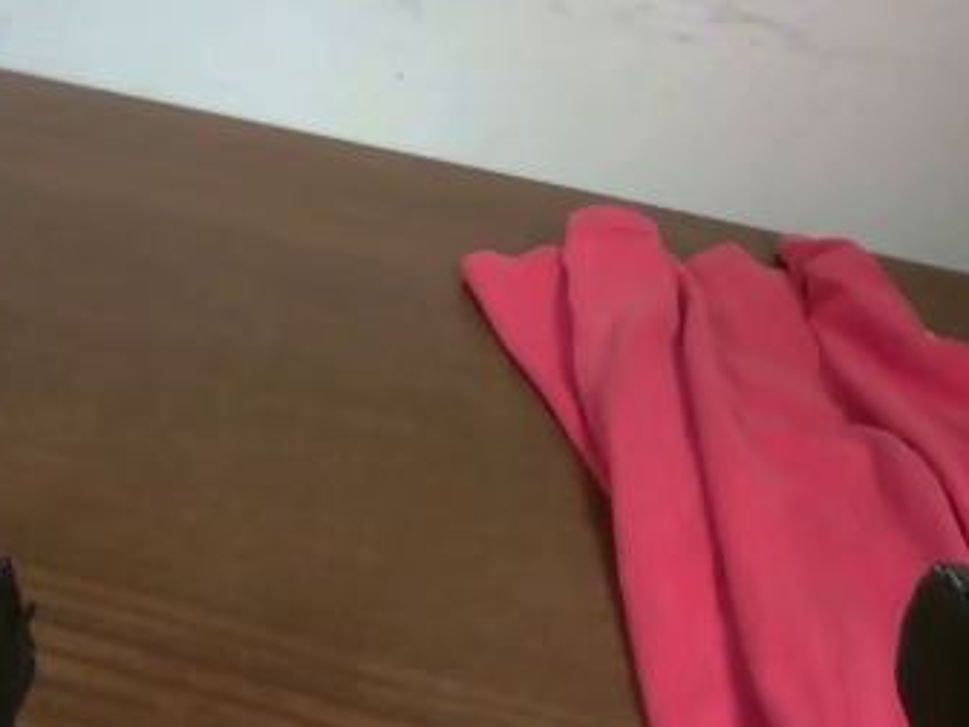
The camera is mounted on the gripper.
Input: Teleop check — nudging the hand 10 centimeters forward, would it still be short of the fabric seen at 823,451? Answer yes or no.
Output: yes
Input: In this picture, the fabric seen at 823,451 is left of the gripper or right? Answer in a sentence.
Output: In the photo, the fabric seen at 823,451 is found to the right of the gripper.
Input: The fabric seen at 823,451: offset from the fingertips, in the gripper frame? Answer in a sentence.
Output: It's 14.5 centimeters to the right, 15.8 centimeters down and 24.5 centimeters forward in the gripper's frame.
